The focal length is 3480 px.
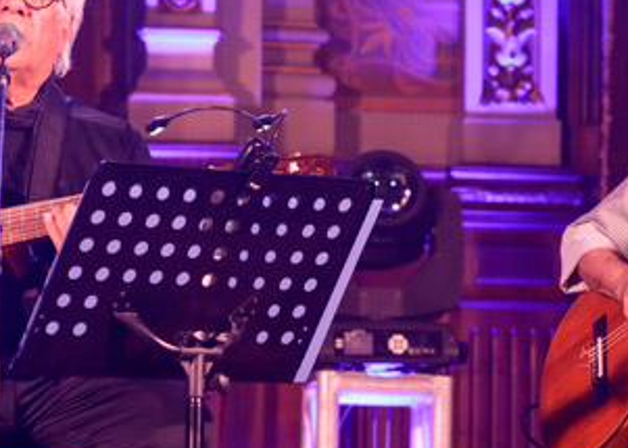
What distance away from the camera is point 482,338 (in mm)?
8758

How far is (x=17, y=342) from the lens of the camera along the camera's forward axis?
6476mm

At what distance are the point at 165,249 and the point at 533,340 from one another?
12.1 ft

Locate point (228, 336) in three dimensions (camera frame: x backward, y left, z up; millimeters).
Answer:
(-5375, 132, -174)

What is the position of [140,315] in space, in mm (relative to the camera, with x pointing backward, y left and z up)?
(-5293, 263, -140)

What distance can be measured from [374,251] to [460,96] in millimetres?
1449

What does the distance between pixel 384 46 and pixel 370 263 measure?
148cm

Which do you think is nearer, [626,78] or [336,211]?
[336,211]

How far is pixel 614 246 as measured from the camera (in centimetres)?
724

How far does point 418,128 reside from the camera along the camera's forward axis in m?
8.98

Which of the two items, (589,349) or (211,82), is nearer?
(589,349)

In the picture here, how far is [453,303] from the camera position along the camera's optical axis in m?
7.74

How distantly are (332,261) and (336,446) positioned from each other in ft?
7.08

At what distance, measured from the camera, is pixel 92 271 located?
5126 mm

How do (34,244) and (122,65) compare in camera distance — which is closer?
(34,244)

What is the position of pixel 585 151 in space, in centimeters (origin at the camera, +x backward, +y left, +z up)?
(-897, -70, 19)

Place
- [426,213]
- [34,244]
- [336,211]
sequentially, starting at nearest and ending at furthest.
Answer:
[336,211] → [34,244] → [426,213]

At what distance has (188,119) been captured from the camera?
28.4 ft

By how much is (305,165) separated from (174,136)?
90.9 inches

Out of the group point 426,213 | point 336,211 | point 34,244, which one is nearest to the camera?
point 336,211

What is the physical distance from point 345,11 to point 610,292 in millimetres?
2307

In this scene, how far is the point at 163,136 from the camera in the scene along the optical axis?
336 inches

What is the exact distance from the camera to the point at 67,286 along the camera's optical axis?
202 inches
